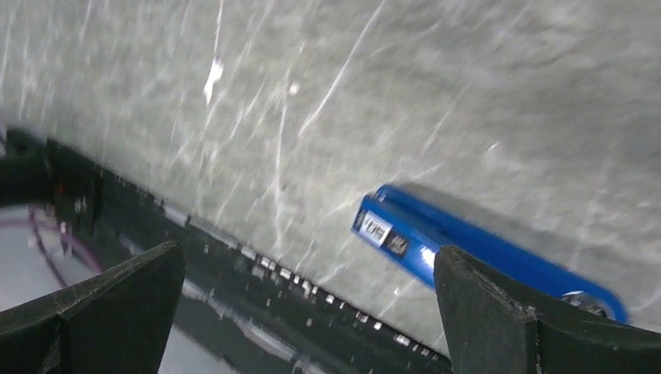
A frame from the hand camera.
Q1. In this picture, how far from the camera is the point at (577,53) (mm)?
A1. 220 millimeters

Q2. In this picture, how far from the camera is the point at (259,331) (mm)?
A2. 367 millimeters

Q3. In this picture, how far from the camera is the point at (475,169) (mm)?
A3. 255 millimeters

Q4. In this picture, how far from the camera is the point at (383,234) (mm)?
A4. 260 millimeters

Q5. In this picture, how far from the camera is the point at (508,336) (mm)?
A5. 88 millimeters

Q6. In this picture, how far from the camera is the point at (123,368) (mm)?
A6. 104 millimeters

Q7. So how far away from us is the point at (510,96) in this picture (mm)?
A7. 239 millimeters

